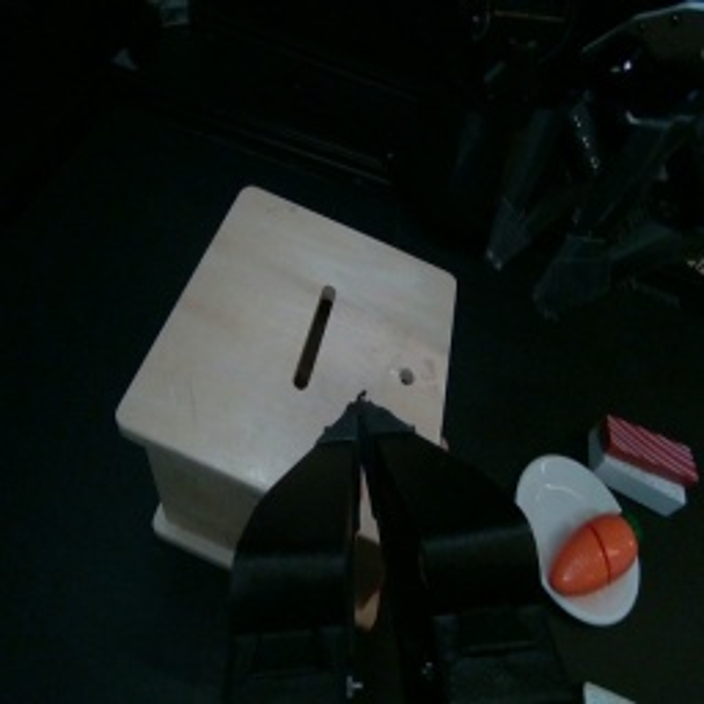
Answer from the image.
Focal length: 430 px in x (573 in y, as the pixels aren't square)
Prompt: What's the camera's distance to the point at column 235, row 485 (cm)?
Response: Looks like 19.4 centimeters.

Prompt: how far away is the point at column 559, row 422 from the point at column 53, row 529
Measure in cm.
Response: I get 39.0 centimeters.

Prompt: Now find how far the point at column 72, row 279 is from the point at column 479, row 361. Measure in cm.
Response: Around 35.3 centimeters.

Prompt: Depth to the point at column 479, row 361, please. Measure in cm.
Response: Looks like 39.8 centimeters.

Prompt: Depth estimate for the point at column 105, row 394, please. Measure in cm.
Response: The point at column 105, row 394 sits about 30.9 centimeters away.

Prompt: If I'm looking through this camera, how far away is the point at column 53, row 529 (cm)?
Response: About 26.2 centimeters from the camera.

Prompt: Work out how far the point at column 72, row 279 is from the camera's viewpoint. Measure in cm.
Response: Roughly 34.9 centimeters.

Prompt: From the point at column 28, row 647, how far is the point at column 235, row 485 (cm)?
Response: 15.0 centimeters

